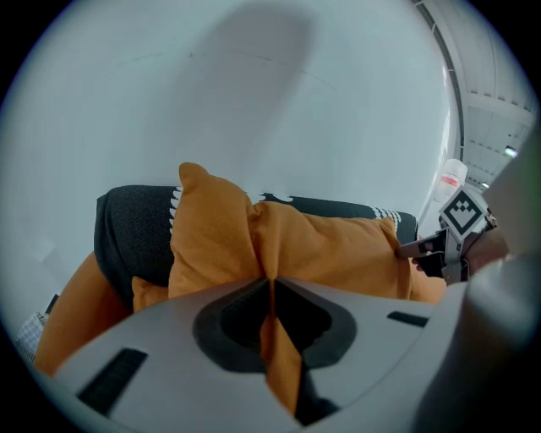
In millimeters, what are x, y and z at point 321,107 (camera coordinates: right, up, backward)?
(110, 242, -219)

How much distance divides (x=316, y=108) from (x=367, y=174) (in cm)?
26.5

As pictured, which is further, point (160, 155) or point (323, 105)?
point (323, 105)

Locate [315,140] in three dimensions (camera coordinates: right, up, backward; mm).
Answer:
(99, 172, -253)

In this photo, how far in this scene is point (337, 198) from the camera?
13.69 inches

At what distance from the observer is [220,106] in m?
0.174

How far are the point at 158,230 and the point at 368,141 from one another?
0.552 meters

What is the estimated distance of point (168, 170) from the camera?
0.195 m

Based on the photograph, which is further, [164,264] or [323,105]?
[323,105]

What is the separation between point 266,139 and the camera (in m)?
0.226

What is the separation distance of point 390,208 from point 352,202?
1.057ft

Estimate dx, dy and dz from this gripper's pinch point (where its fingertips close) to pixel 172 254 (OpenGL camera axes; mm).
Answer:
(-179, -11, -73)

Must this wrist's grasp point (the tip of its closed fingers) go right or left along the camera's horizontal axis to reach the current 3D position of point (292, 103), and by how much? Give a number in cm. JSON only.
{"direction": "right", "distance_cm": 3.5}

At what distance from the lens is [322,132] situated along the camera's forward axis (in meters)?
0.247

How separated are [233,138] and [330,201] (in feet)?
0.918

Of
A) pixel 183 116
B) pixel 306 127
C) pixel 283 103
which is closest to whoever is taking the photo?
pixel 183 116

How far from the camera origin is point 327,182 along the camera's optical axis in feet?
1.026

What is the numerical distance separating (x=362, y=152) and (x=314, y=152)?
0.570 feet

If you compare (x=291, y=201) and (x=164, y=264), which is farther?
(x=291, y=201)

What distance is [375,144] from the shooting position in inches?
11.78

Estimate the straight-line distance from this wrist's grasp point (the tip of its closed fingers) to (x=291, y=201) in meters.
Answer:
0.191

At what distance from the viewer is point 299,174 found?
11.06 inches

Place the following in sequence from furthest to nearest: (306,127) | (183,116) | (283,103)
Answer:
(306,127) → (283,103) → (183,116)

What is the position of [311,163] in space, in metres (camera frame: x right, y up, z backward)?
(0.093, 0.125, -0.276)

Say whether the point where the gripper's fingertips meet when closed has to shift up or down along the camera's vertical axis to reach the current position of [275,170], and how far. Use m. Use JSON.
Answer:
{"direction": "up", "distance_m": 0.153}

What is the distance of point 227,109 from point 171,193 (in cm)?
18.3

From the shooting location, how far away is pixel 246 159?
234 millimetres
